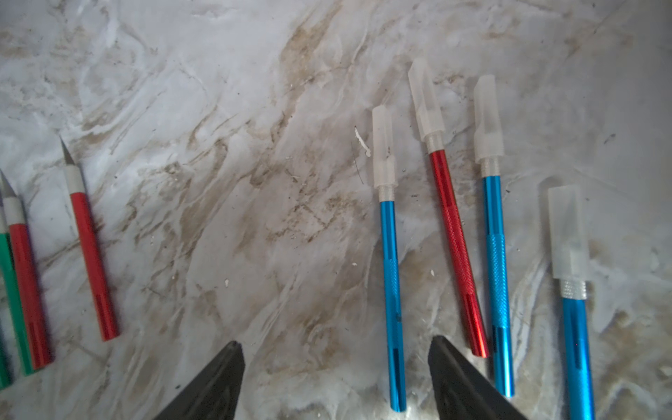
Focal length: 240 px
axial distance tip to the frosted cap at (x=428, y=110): 3 inches
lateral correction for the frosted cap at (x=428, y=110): right
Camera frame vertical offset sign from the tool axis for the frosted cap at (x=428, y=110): up
